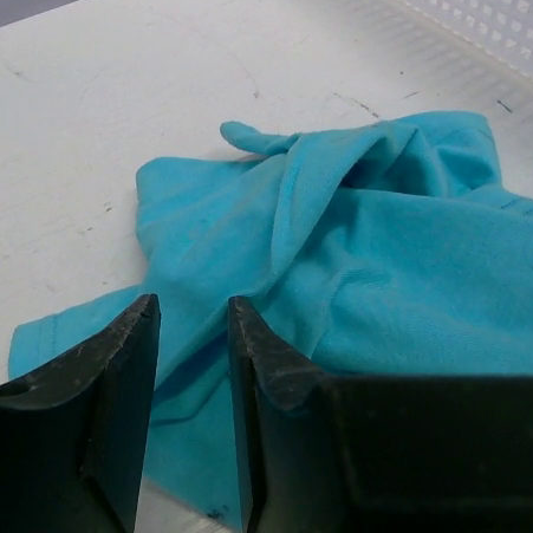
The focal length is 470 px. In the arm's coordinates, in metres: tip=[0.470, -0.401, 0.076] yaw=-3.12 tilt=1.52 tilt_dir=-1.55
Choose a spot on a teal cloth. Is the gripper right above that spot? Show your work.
Teal cloth: pixel (378, 242)
Where the gripper would land: (192, 313)
Gap right in the image ≈ 0.061 m
Gap up in the image ≈ 0.018 m
Image right, in the arm's axes = (cos(yaw), sin(yaw)) = (cos(-3.12), sin(-3.12)) = (-1.000, -0.022)
Image up, in the arm's axes = (-sin(yaw), cos(yaw)) = (0.022, -1.000)
Move = gap right * image right + gap up * image up = 0.061 * (-1.000, -0.022) + 0.018 * (0.022, -1.000) = (-0.061, -0.019) m
Target = tip + move = (0.470, -0.401) + (-0.061, -0.019) = (0.409, -0.420) m
Distance to move = sqrt((-0.061)^2 + (-0.019)^2) = 0.064 m
Lined up (within 0.02 m)? 0.064 >= 0.02, so no
